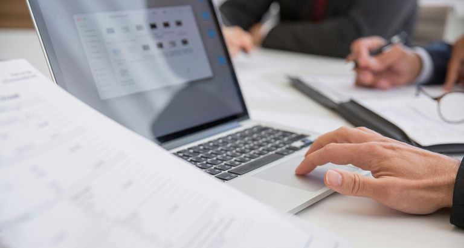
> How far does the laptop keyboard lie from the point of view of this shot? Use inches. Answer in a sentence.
In this image, the depth of the laptop keyboard is roughly 31.6 inches.
